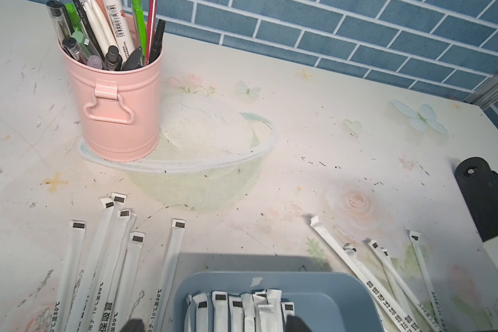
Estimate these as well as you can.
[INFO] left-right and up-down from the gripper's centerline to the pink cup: Left: 3.4 in and up: 1.8 in.
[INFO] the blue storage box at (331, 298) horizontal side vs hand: Right.
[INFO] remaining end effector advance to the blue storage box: 4.8 in.
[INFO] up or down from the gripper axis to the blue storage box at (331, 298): Down.
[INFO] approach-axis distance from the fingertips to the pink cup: 6.7 in.
